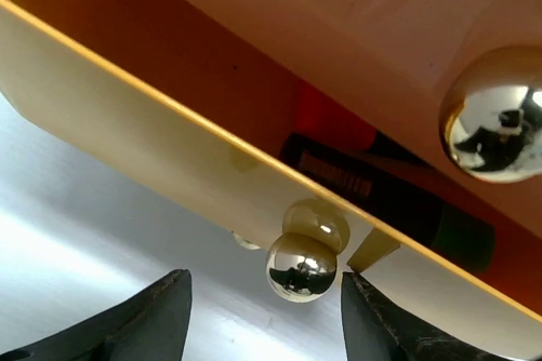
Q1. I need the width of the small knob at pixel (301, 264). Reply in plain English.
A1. Best guess: 21 mm.

